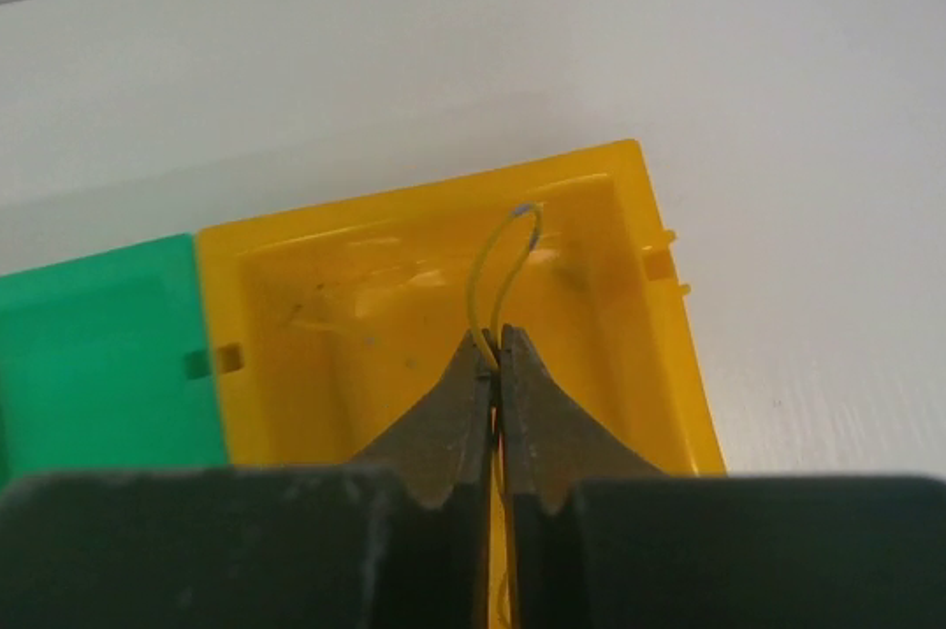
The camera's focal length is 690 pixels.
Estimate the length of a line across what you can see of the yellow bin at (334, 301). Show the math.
True span ≈ 12.0 cm
Edge pixels: (220, 400), (683, 304)
Apparent span = √((683 - 220)² + (400 - 304)²) = 473 px
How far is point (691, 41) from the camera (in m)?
0.275
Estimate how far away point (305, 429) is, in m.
0.197
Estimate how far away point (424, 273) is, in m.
0.250
